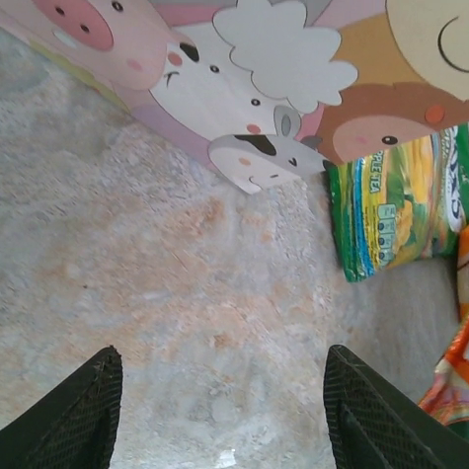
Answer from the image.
Q: From the camera's view, which side of the green packet at pixel [402, 197], right or left, is farther from the gripper?
A: right
Q: In the picture, is moving to the green packet at pixel [402, 197] from the centre a move towards or away from the left edge?
A: away from
